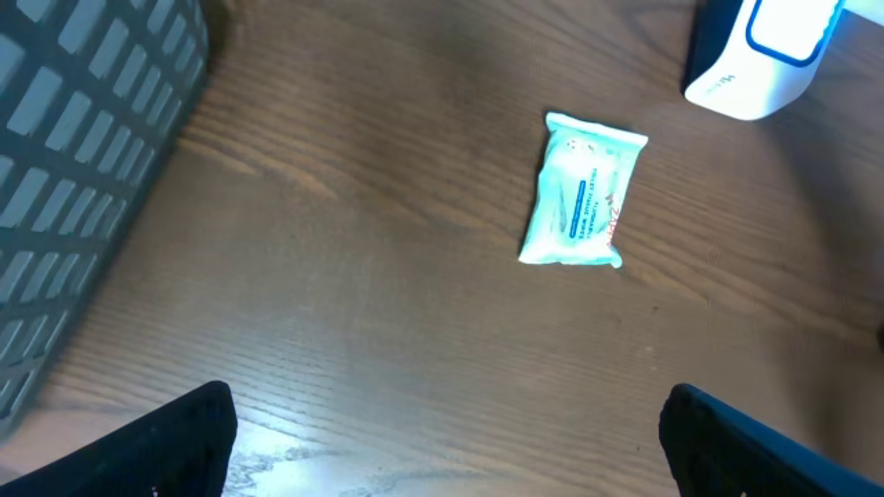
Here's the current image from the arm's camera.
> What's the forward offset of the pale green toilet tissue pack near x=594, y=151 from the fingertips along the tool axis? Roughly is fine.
29 centimetres
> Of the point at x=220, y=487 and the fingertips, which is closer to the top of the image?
The fingertips
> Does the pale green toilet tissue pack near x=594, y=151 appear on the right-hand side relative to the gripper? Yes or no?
Yes
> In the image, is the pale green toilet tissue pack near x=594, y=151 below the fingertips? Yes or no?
No
